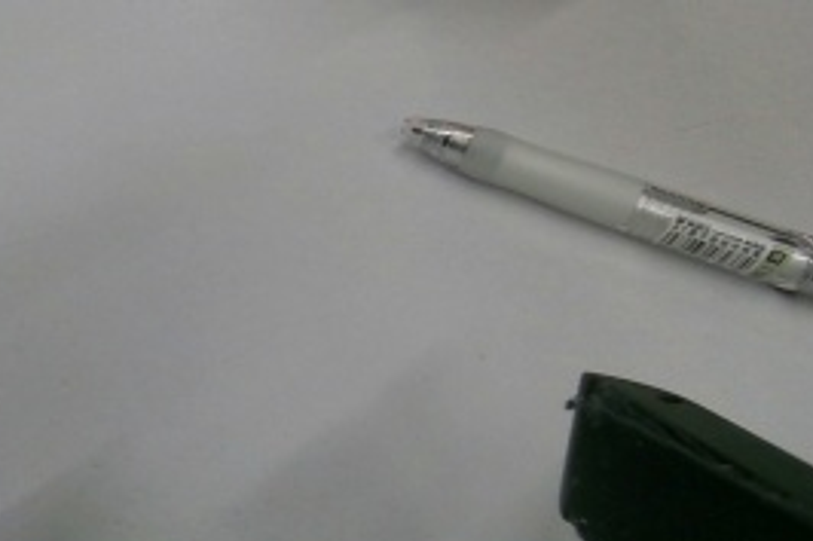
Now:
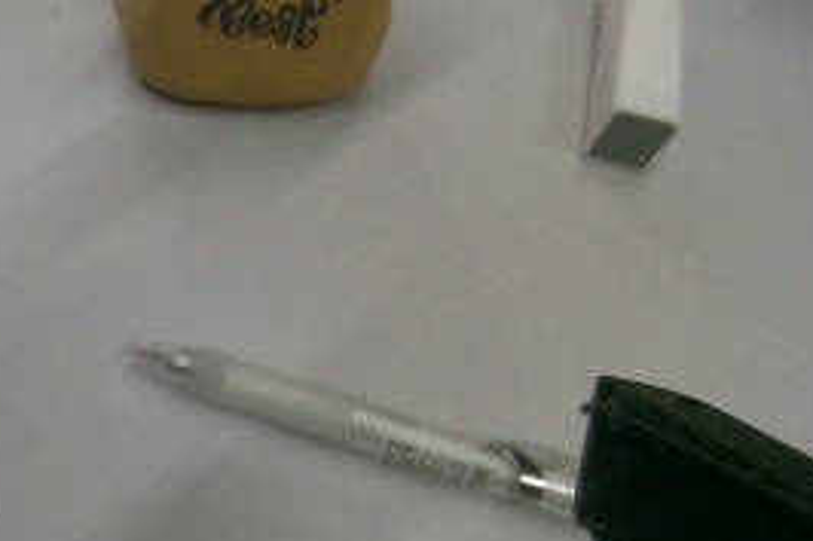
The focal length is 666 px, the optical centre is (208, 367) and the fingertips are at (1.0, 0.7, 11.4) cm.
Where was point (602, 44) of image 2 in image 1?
out of view
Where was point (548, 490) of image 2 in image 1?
out of view
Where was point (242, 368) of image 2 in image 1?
[524, 149]
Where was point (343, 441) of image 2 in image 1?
[623, 225]
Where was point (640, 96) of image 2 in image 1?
out of view
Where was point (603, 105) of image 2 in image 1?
out of view
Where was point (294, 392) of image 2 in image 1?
[577, 175]
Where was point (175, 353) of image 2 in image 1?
[453, 130]
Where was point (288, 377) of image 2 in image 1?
[572, 159]
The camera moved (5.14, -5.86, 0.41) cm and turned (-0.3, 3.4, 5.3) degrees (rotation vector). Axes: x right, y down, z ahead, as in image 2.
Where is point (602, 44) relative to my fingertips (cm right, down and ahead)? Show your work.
In image 1: out of view, so can't triangulate
Depth by eye ≈ 21.8 cm
Right of the camera ≈ 13.1 cm
Down from the camera ≈ -10.7 cm
From the fingertips = (right, down, depth) - fingertips = (13.1, -10.7, 21.8) - (1.0, 0.7, 11.4) = (12.1, -11.4, 10.4) cm
If I closed now, would that point be between the fingertips? no
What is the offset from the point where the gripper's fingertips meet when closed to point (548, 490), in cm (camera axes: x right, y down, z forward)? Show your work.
In image 1: out of view, so can't triangulate
Depth by eye ≈ 14.4 cm
Right of the camera = (x - centre x) · depth / focal length = (548 - 208) · 14.4 / 666 = 7.4 cm
Down from the camera = (y - centre y) · depth / focal length = (490 - 367) · 14.4 / 666 = 2.7 cm
From the fingertips = (right, down, depth) - fingertips = (7.4, 2.7, 14.4) - (1.0, 0.7, 11.4) = (6.4, 2.0, 3.0) cm
If I closed now, would that point be between the fingertips? no
